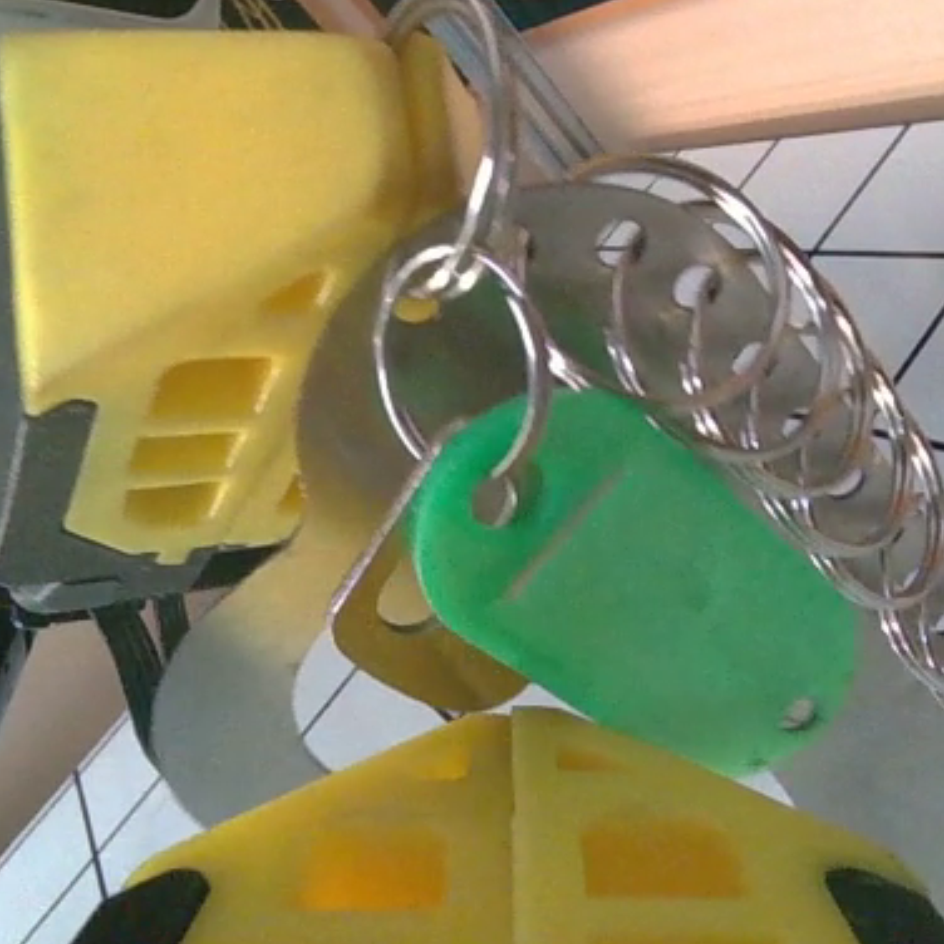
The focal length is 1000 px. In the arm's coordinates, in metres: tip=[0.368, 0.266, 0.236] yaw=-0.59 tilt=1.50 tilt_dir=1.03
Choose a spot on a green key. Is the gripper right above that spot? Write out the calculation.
Green key: pixel (633, 588)
Spot straight below the gripper: (513, 765)
Gap right in the image ≈ 0.018 m
Gap up in the image ≈ 0.007 m
Image right, in the arm's axes = (cos(yaw), sin(yaw)) = (cos(-0.59), sin(-0.59)) = (0.831, -0.556)
Image up, in the arm's axes = (-sin(yaw), cos(yaw)) = (0.556, 0.831)
Move = gap right · image right + gap up · image up = 0.018 · (0.831, -0.556) + 0.007 · (0.556, 0.831) = (0.019, -0.004) m
New position = tip + move = (0.368, 0.266) + (0.019, -0.004) = (0.387, 0.262) m
Length of the move = √(0.019² + (-0.004)²) = 0.019 m
Lined up (within 0.02 m)? 0.019 < 0.02, so yes
